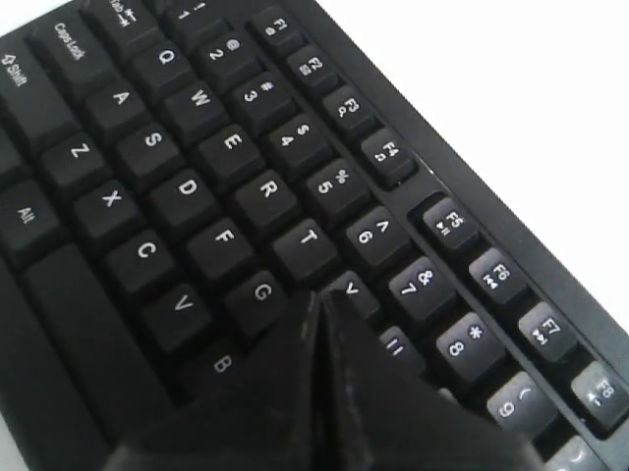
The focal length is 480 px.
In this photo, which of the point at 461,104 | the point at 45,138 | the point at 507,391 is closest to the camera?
the point at 507,391

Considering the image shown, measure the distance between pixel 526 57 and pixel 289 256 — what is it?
125mm

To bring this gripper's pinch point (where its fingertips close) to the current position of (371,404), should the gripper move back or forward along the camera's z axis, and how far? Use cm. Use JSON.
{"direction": "back", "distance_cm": 5.4}

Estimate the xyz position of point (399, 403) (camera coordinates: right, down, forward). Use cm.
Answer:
(1.2, 2.6, 6.7)

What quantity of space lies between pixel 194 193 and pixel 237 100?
3.3 centimetres

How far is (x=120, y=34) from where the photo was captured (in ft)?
0.514

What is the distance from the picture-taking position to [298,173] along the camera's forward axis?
14.3 centimetres

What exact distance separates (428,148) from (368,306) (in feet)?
0.176

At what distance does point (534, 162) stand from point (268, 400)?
5.49 inches

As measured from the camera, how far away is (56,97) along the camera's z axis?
0.485 ft

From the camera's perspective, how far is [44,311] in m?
0.129

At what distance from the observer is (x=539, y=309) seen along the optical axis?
0.430 ft

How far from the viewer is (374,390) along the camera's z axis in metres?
0.071

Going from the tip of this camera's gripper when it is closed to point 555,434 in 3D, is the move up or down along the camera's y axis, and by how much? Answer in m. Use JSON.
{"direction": "down", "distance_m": 0.021}

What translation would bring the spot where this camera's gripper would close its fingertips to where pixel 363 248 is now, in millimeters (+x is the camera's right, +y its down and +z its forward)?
(12, -24, 15)

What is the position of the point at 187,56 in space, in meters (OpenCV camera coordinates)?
(-0.041, -0.051, 0.157)

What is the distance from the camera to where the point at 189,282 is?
13.3 cm

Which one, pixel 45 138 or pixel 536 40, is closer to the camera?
pixel 45 138

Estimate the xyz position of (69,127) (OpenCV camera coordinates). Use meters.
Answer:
(-0.073, -0.026, 0.146)

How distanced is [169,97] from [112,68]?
2.1cm

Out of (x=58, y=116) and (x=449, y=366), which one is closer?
(x=449, y=366)

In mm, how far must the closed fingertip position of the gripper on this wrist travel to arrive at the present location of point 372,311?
19

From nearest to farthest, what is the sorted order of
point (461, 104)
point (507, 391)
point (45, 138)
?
1. point (507, 391)
2. point (45, 138)
3. point (461, 104)

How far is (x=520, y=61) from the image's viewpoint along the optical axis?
18.5 cm

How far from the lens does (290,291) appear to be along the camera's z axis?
133mm

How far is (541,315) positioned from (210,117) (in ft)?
0.359

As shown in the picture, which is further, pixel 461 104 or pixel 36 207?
pixel 461 104
